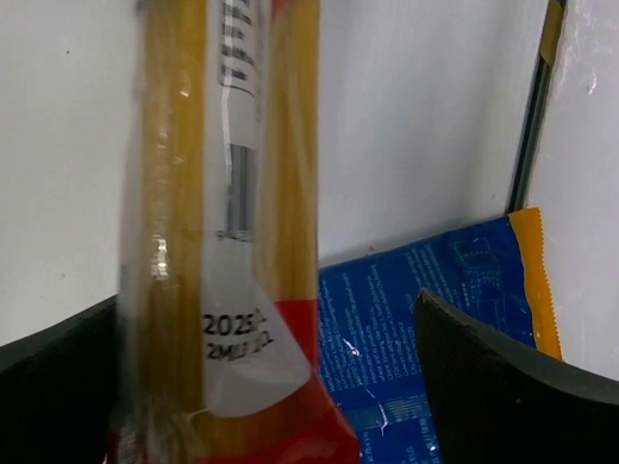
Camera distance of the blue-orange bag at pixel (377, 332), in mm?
265
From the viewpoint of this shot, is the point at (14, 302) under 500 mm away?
Yes.
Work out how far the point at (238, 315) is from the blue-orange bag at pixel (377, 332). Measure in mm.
180
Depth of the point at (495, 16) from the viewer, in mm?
307
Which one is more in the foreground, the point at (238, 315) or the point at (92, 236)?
point at (238, 315)
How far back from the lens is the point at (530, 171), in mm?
310
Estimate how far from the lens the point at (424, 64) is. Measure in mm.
309
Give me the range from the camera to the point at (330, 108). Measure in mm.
310
